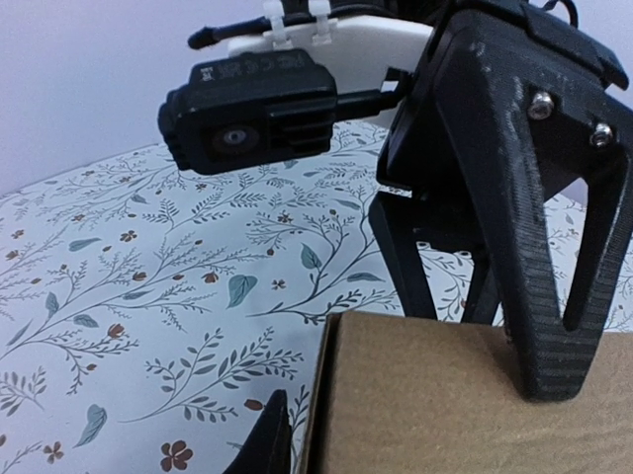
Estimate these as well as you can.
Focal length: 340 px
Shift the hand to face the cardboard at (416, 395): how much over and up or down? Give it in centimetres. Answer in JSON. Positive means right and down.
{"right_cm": 2.0, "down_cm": -3.3}
